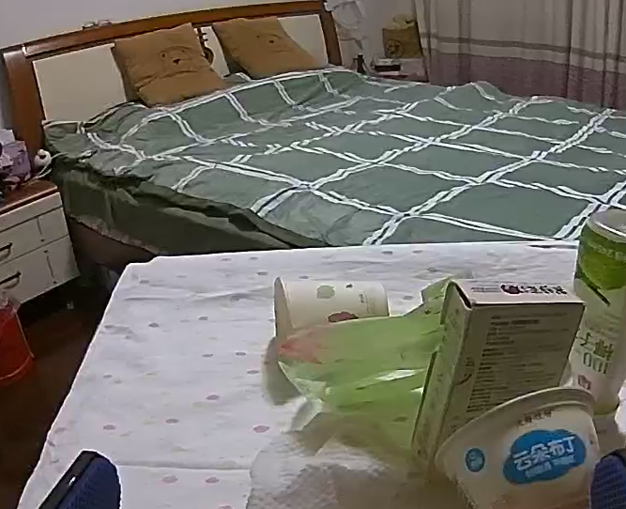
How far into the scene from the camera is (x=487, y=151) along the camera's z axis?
5.511 ft

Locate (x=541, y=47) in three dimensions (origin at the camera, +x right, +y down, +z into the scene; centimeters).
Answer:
(132.6, -125.0, 307.7)

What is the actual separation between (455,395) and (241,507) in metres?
0.153

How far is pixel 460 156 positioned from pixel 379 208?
477mm

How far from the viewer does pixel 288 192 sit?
1437 millimetres

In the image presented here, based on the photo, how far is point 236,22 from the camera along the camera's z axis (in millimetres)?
2766

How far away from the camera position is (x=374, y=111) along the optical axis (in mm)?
2305

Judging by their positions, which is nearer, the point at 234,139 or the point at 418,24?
the point at 234,139

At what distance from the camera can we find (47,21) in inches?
85.13

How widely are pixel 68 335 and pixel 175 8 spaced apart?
1641 mm

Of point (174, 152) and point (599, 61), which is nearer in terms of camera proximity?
point (174, 152)

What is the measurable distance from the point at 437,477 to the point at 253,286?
0.319 m

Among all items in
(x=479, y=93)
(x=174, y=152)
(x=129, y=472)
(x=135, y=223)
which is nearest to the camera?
(x=129, y=472)

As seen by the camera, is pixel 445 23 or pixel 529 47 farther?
pixel 445 23

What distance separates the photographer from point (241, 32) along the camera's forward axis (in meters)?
2.767

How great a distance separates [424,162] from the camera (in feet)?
5.272

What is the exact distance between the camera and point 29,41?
6.978 ft

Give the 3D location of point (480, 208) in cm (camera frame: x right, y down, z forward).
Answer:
(36.5, -10.3, 123.0)

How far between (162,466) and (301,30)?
3.102m

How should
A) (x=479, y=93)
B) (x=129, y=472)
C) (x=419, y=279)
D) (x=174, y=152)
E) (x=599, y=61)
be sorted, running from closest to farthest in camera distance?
(x=129, y=472) < (x=419, y=279) < (x=174, y=152) < (x=479, y=93) < (x=599, y=61)

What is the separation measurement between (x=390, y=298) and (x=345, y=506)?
28.5 cm

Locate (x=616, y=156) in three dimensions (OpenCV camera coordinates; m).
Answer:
(0.925, -0.318, 1.586)

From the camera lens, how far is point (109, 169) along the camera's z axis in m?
1.824
